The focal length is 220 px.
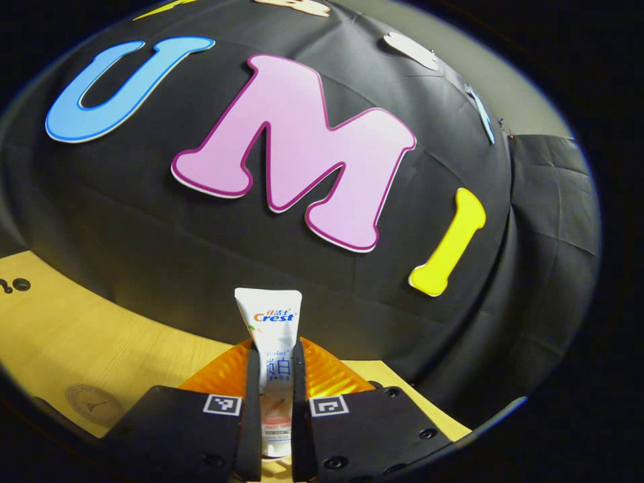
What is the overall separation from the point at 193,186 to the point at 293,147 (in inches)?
6.20

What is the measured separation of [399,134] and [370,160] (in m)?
0.109

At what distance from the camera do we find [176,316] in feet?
1.050

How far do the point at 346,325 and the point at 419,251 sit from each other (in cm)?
24.0

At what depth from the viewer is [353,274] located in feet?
1.276

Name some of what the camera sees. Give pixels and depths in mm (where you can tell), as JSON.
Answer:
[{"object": "white toothpaste tube", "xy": [270, 349], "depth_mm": 109}, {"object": "round coaster", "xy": [93, 404]}]

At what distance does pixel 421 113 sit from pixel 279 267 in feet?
1.593

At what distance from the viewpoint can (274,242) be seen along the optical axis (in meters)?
0.319

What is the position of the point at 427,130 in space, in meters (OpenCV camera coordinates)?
(0.253, -0.277, 0.381)

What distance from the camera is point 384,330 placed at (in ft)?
1.618

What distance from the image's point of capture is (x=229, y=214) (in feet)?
0.927

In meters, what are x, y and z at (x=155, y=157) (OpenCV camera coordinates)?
(-0.227, -0.141, 0.215)

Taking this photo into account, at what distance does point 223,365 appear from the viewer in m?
0.085

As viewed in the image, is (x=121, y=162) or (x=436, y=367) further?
(x=436, y=367)

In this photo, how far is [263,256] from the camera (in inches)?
12.65

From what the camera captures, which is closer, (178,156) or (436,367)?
(178,156)

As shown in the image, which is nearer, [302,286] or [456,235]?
[302,286]

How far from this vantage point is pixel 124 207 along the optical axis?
21.9 centimetres
